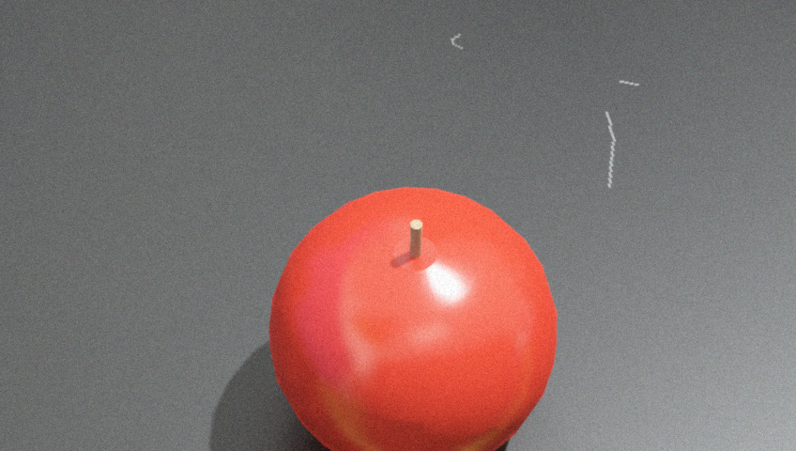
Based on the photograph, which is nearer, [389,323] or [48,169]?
[389,323]

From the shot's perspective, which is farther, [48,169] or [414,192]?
[48,169]

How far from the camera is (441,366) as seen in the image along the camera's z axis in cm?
41.4

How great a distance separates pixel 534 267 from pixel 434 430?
43 mm

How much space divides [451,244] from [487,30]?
0.129 metres

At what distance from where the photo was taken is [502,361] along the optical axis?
41.9cm

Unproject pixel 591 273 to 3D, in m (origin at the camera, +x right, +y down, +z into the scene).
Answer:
(0.048, 0.012, 0.491)

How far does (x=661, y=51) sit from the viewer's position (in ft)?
1.755

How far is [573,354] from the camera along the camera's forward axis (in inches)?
18.76

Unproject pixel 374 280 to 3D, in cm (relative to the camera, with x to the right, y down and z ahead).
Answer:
(-0.5, 1.2, 41.8)

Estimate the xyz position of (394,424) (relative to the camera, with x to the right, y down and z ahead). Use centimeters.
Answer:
(-0.1, 4.2, 41.9)

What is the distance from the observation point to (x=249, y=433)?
463mm

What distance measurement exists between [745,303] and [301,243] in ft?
0.383

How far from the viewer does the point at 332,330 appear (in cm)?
41.8

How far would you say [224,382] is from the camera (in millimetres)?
471

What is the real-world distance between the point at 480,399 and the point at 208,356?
8.4 cm

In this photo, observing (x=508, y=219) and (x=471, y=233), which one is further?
(x=508, y=219)

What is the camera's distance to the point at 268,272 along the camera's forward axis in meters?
0.490

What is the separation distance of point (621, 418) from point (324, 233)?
3.44 inches

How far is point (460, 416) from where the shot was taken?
419 millimetres

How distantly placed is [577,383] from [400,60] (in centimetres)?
10.9
